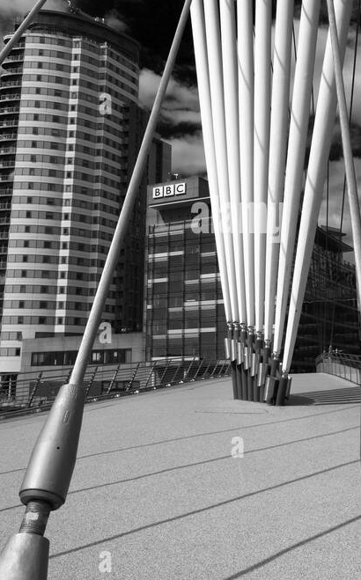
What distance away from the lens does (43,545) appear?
2741 millimetres

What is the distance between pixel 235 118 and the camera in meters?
19.3

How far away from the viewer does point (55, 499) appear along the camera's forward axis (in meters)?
2.86

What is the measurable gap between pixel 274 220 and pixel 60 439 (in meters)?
16.5

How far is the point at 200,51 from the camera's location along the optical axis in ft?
65.2

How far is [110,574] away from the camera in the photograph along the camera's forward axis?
18.8 ft

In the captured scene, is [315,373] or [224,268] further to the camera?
[315,373]

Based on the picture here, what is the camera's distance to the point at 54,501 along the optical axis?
2.86 meters

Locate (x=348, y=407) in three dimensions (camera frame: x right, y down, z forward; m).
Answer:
(5.69, 3.94, 19.98)

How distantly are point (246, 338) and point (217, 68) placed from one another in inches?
361

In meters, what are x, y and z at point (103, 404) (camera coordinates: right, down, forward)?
(-2.70, 4.08, 22.15)

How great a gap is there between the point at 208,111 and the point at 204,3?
347cm

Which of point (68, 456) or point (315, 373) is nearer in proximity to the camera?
point (68, 456)

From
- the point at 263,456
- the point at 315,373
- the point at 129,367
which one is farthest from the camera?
the point at 315,373

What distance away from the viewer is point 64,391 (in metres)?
3.24

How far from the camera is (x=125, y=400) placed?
2333 cm

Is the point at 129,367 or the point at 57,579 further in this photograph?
the point at 129,367

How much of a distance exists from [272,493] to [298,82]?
513 inches

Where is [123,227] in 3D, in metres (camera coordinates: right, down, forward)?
(-0.42, -0.48, 4.60)

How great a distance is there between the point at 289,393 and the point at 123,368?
402 inches

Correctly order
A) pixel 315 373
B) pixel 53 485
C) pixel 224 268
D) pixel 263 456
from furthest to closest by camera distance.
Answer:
pixel 315 373
pixel 224 268
pixel 263 456
pixel 53 485

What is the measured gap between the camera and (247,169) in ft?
62.5

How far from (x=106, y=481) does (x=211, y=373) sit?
31376 mm
